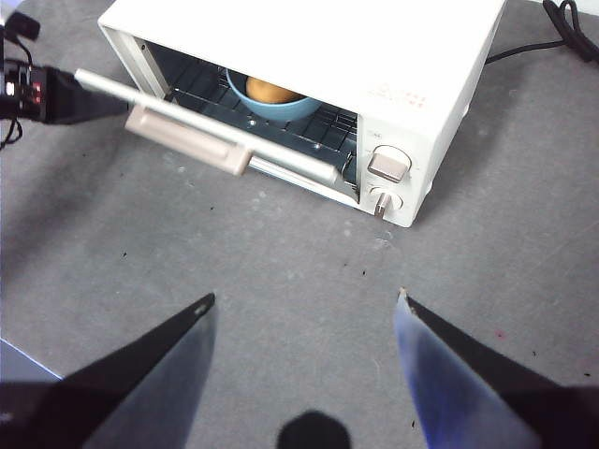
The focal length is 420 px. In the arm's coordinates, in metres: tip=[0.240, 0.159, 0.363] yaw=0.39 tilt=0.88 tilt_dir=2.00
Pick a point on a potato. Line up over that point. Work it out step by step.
Potato: at (270, 91)
Where the gripper would land: (319, 413)
Gap right in the picture ≈ -0.043 m
Gap up in the picture ≈ 0.264 m
Picture right, in the arm's axes = (cos(yaw), sin(yaw)) = (cos(0.39), sin(0.39)) = (0.925, 0.380)
Picture up, in the arm's axes = (-sin(yaw), cos(yaw)) = (-0.380, 0.925)
Move = gap right × picture right + gap up × picture up = -0.043 × (0.925, 0.380) + 0.264 × (-0.380, 0.925) = (-0.140, 0.228) m
New position = tip + move = (0.240, 0.159) + (-0.140, 0.228) = (0.100, 0.387) m
Length of the move = √((-0.140)² + 0.228²) = 0.268 m
Lined up to begin with (within 0.02 m)? 0.268 ≥ 0.02, so no
